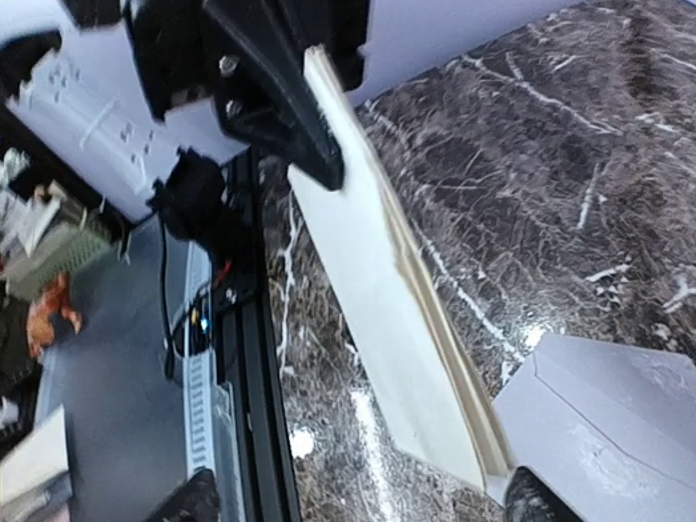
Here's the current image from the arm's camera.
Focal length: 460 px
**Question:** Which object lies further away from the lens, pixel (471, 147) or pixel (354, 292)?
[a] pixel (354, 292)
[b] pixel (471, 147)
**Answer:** b

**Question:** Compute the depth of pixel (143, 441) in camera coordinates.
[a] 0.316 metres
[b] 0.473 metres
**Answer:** b

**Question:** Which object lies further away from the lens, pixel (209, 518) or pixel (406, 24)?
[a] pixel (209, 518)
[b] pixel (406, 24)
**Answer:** b

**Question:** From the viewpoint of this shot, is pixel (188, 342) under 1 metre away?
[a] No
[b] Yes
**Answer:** b

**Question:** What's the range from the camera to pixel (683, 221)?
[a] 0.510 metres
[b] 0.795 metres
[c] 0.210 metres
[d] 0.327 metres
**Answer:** d

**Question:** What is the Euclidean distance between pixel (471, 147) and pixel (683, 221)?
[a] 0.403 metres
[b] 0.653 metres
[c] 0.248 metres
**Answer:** c

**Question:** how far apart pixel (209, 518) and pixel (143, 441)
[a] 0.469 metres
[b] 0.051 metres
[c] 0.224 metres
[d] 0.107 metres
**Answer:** a

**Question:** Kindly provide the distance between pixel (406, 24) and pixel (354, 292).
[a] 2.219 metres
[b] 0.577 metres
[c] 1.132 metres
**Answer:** b

